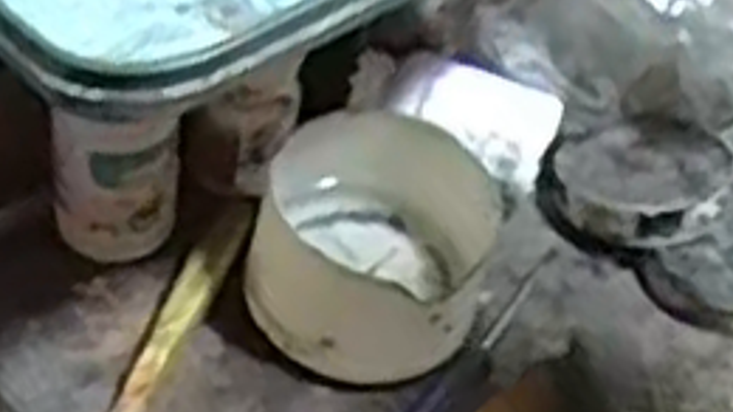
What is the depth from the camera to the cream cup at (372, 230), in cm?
62.2
